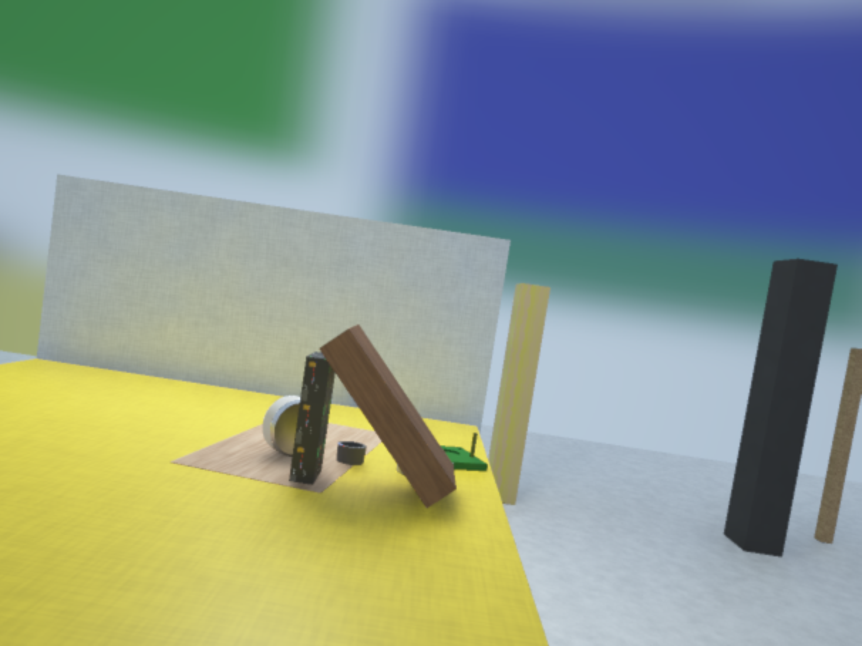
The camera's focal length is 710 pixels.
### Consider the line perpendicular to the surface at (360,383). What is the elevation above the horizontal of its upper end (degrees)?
0°

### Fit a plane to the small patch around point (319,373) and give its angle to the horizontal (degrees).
90°

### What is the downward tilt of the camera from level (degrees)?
2°

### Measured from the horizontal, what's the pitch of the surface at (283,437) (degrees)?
89°

